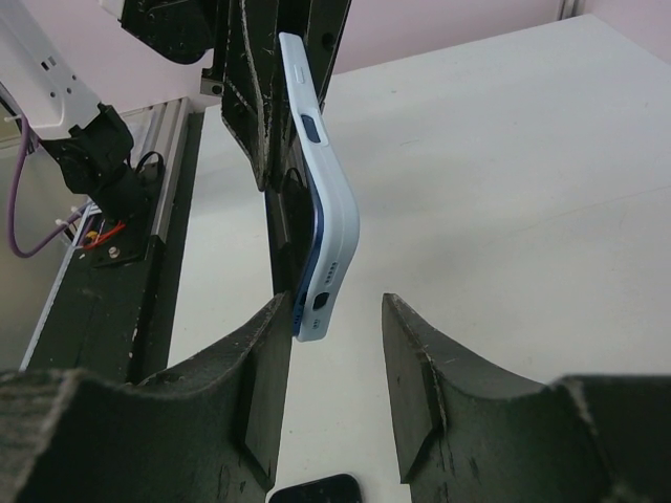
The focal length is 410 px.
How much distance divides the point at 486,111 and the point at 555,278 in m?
0.292

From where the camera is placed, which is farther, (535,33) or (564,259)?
(535,33)

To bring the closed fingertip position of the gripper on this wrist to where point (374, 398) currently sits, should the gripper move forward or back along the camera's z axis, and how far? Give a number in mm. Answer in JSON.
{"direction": "forward", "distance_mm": 195}

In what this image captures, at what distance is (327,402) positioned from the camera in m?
0.349

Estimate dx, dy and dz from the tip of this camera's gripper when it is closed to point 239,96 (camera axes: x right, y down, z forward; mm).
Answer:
(-56, -106, 81)

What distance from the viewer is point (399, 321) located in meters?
0.112

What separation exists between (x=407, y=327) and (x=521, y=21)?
822mm

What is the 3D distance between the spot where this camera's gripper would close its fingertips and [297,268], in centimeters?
2.0

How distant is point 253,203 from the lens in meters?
0.538

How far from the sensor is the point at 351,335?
15.22 inches

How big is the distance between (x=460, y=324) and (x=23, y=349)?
1.530 ft

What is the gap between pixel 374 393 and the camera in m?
0.347

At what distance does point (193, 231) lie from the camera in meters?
0.523

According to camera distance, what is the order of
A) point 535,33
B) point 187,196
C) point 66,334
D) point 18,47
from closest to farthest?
point 18,47 < point 66,334 < point 187,196 < point 535,33

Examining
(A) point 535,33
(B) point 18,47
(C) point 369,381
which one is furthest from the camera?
(A) point 535,33

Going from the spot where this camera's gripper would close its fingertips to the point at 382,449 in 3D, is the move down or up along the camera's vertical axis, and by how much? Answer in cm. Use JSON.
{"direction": "down", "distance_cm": 13.5}

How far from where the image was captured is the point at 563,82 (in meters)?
0.588

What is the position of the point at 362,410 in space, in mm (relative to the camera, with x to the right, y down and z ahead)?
(18, 130, 340)

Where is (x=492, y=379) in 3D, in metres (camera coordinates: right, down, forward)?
(0.027, 0.022, 0.072)

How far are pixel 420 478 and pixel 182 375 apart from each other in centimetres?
5.0

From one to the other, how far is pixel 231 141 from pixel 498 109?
1.316 ft

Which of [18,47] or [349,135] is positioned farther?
[349,135]

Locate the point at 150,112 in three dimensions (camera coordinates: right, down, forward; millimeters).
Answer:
(-356, -265, 762)

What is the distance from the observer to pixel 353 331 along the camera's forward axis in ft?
1.278

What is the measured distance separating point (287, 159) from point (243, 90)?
0.072 meters

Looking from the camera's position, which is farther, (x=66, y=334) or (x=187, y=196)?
(x=187, y=196)

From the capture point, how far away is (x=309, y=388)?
0.361 m
